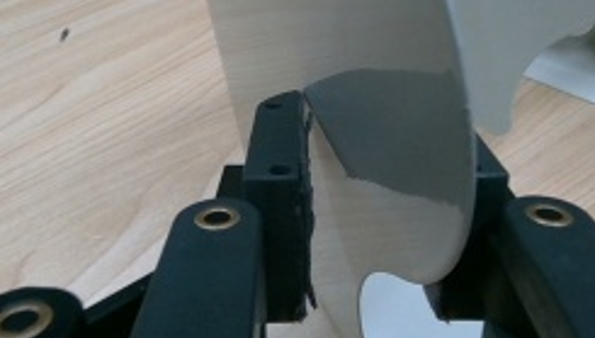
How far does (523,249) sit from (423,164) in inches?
0.73

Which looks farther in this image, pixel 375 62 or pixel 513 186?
pixel 513 186

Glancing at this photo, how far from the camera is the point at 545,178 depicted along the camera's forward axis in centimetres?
22.4

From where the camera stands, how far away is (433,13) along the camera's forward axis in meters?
0.065

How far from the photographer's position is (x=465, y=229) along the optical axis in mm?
77

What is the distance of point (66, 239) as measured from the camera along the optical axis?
22.2cm

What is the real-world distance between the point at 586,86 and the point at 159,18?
0.244 meters

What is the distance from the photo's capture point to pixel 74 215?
23.0 centimetres

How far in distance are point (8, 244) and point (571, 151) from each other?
9.71 inches

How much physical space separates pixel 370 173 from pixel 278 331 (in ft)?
0.367

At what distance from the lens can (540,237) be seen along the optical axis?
0.071 m

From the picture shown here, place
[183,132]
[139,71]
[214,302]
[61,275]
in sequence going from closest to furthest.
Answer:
1. [214,302]
2. [61,275]
3. [183,132]
4. [139,71]

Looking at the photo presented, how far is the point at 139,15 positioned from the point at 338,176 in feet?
0.849

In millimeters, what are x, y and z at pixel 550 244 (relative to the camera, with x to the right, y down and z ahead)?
(34, 10, 69)

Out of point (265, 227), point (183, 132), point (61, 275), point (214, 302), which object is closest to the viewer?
point (214, 302)

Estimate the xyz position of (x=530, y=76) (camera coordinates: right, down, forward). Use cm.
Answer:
(12.1, -4.8, 26.6)

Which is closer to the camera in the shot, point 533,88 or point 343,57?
point 343,57

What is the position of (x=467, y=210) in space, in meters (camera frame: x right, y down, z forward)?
(0.024, 0.006, 0.074)

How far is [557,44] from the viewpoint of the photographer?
0.282 m

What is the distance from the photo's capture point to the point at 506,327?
0.080 metres

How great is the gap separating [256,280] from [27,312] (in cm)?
2.7

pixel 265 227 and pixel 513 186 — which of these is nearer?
pixel 265 227

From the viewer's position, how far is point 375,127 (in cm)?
8.8
